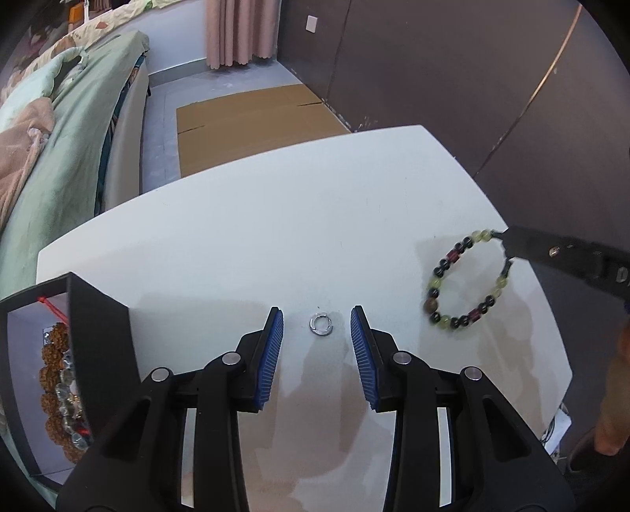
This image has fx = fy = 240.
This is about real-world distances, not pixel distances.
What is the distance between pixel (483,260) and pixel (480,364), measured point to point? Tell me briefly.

~8.9 cm

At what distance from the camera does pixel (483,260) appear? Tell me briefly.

The camera is 17.4 cm from pixel (483,260).

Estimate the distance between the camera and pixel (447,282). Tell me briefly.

Roughly 16.0 cm.

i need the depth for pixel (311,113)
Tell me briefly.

It's roughly 95.7 cm from the lens.

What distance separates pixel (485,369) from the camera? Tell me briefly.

It's roughly 13.2 cm from the lens.

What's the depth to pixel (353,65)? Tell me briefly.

72.8 cm, roughly.

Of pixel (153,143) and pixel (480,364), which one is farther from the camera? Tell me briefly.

Probably pixel (153,143).

